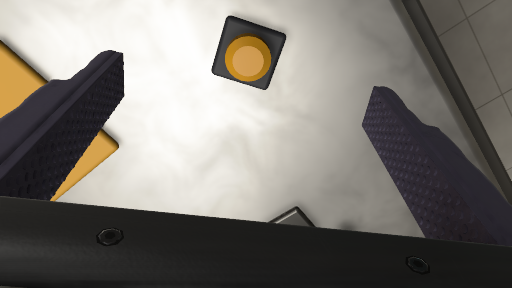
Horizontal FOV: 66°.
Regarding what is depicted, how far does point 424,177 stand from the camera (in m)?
0.14

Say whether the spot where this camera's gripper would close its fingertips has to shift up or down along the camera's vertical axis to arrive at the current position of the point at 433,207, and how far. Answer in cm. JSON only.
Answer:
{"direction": "down", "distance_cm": 5.0}

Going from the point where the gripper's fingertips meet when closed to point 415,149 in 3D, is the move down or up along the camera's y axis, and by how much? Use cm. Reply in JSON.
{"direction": "down", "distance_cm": 3.0}

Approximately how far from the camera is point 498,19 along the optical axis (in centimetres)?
114.6

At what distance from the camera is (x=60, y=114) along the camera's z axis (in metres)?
0.13

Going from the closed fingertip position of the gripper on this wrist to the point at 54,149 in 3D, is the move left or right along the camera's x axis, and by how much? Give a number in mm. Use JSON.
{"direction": "left", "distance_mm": 61}

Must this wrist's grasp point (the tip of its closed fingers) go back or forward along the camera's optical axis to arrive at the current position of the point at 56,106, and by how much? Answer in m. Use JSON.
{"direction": "back", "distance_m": 0.073}

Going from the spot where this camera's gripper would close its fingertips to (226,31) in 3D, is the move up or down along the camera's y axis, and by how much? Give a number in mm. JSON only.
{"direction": "up", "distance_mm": 59}

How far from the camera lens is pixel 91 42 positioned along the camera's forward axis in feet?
1.03

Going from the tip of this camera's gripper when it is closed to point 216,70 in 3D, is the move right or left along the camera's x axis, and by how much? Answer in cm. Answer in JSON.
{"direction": "left", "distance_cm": 2.8}

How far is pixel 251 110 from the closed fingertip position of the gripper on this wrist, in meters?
0.14

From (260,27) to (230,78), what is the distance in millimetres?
48

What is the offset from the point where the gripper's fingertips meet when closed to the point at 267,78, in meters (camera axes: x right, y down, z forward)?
(0.013, -0.026, 0.116)

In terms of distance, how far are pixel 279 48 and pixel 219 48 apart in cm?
4.8

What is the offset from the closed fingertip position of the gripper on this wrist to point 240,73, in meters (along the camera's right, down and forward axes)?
(-0.008, -0.027, 0.098)

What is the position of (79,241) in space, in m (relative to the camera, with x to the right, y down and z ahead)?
(-0.031, 0.017, 0.069)

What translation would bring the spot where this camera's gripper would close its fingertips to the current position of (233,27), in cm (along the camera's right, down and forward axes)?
(-1.4, -6.2, 9.5)

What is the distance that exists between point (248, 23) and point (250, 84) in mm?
49

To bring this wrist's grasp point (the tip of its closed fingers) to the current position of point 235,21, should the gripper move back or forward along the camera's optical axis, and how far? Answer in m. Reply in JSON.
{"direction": "forward", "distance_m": 0.093}

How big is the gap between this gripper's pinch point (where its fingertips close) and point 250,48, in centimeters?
9.9
